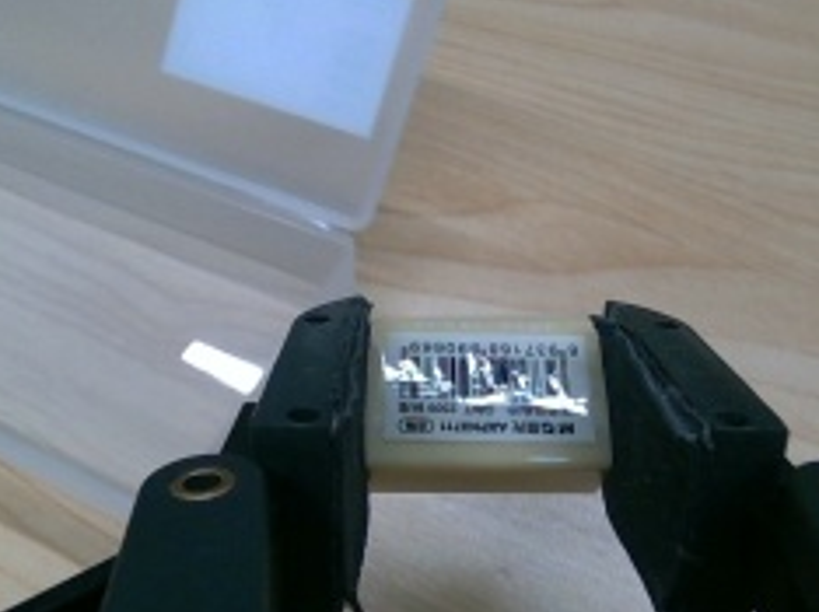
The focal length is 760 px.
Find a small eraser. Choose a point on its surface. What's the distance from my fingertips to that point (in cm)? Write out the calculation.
Where the fingertips would meet: at (482, 383), depth ≈ 11.2 cm
Small eraser: at (488, 410), depth ≈ 9.4 cm
Ahead = object depth − fingertip depth = 9.4 − 11.2 = -1.8 cm
Right of the fingertips ≈ -0.1 cm
Down from the fingertips ≈ 0.2 cm
Straight-line distance = √(ahead² + right² + down²) = √((-1.8)² + (-0.1)² + 0.2²) = 1.8 cm
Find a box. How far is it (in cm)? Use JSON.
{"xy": [43, 120], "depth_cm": 20.0}
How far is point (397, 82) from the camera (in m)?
0.159
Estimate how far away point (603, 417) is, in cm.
9.4
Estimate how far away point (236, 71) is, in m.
0.171
